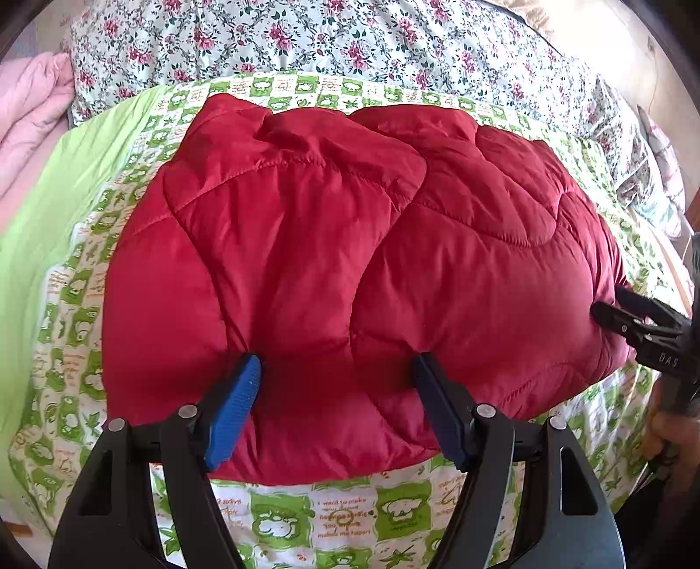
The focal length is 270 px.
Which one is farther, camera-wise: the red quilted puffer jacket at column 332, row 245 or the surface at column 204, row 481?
the red quilted puffer jacket at column 332, row 245
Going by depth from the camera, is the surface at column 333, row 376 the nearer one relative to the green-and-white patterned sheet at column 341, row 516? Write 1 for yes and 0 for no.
1
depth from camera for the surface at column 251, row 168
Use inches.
5.8 in
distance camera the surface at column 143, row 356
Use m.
0.099 m
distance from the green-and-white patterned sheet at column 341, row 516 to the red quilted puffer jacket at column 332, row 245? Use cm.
16.6 cm
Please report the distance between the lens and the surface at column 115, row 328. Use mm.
102 mm
